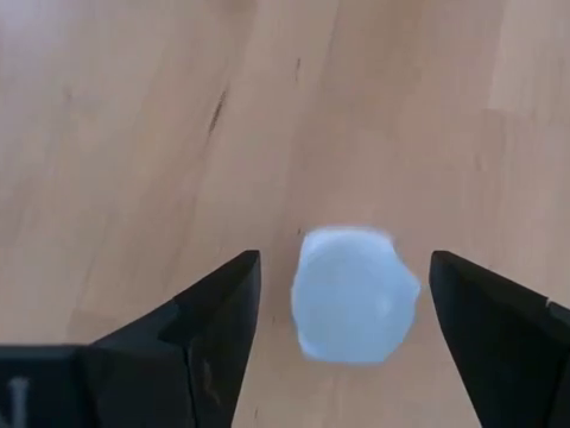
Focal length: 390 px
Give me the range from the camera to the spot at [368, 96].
8.4 inches

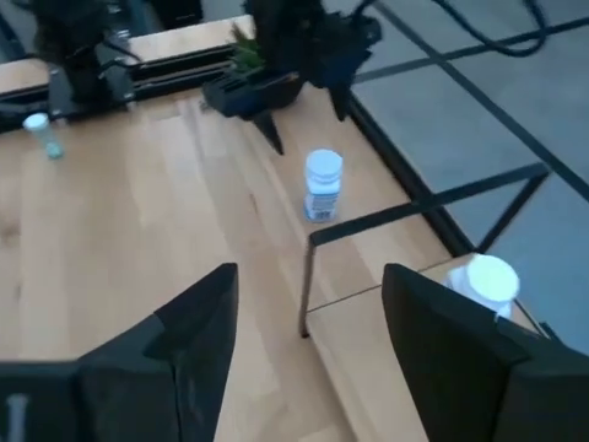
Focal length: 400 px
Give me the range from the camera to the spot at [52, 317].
16.3 inches

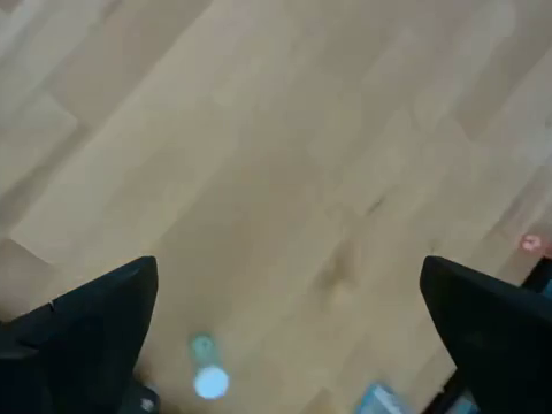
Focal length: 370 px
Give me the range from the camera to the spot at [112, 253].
12.0 inches

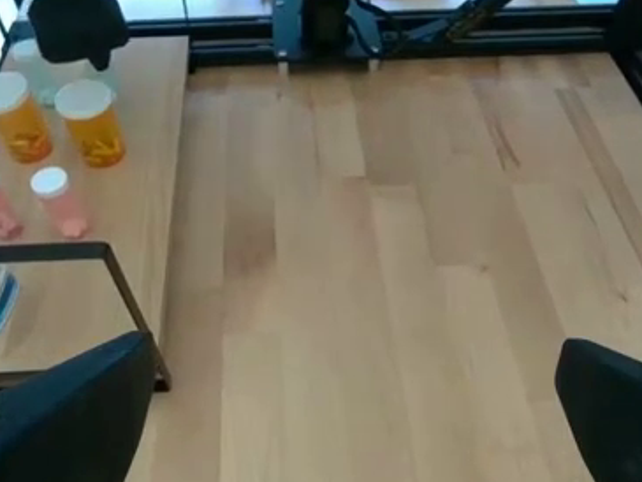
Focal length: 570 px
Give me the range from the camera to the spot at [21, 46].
20.8 inches

